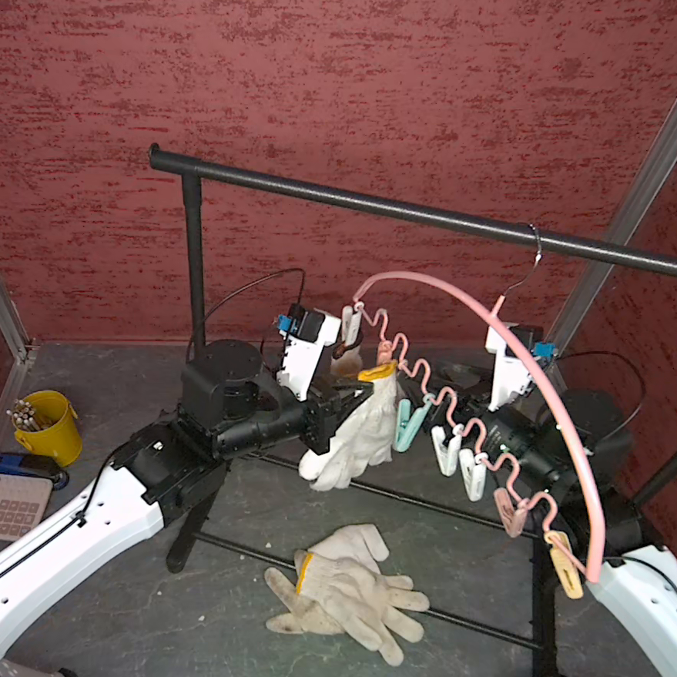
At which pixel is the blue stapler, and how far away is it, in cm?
(31, 465), 97.7 cm
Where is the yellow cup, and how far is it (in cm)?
(43, 421), 94.4 cm
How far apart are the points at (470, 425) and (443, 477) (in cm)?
9.4
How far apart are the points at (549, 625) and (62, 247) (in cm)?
106.4
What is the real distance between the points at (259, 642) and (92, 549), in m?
0.474
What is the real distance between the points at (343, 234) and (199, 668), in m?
0.774
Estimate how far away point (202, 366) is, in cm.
49.2
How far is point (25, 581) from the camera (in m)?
0.433
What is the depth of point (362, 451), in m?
0.740
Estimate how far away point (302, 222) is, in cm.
102.3
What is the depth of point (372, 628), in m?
0.814
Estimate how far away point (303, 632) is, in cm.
84.7
